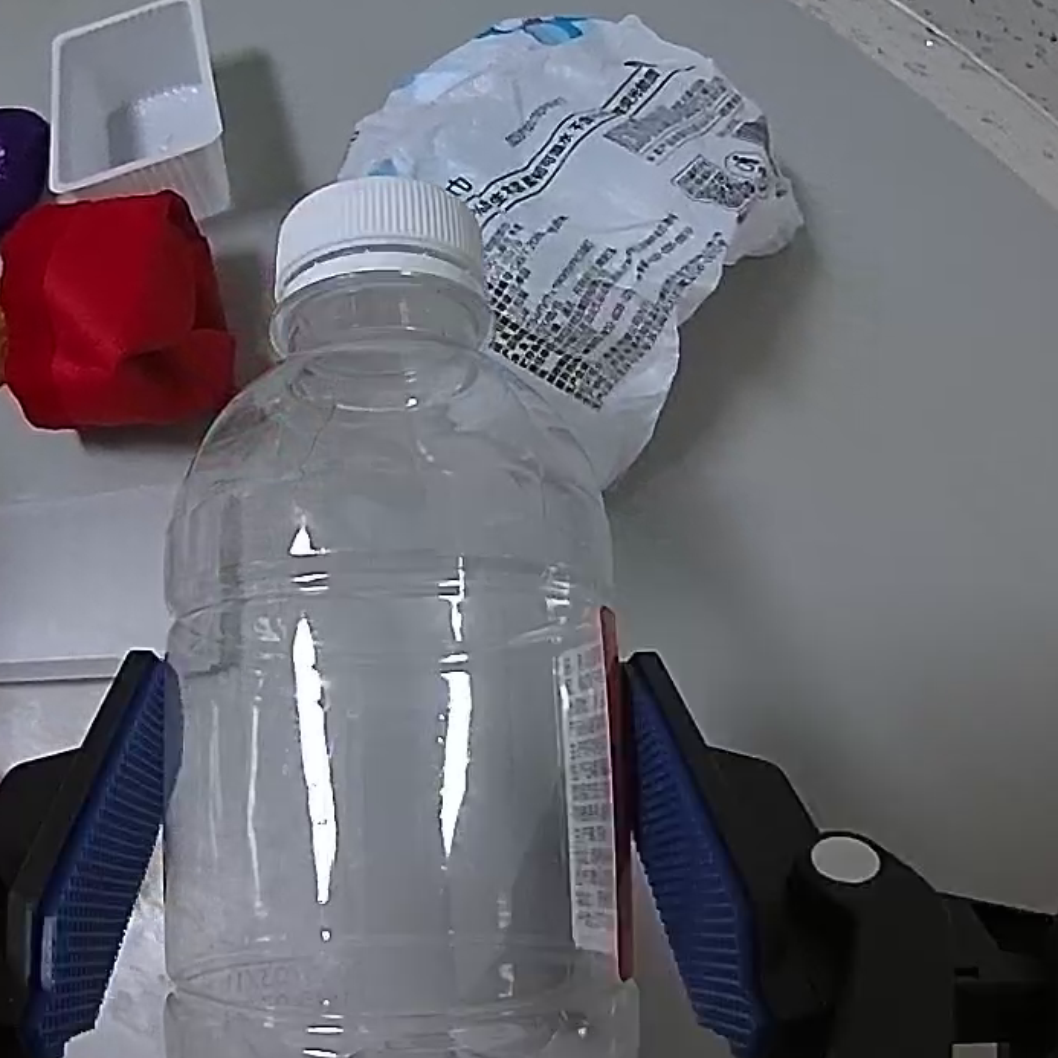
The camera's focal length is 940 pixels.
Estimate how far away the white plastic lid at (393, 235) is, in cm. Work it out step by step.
Actual size: about 2.9 cm
Edge pixels: (278, 242), (478, 231)
Size in pixels = sqrt((478 - 278)^2 + (242 - 231)^2) = 200 px
Distance = focal length * actual size / size in pixels = 940 * 2.9 / 200 = 13.6 cm
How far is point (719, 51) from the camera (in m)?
0.29
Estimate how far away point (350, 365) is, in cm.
12.1
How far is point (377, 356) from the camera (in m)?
0.12
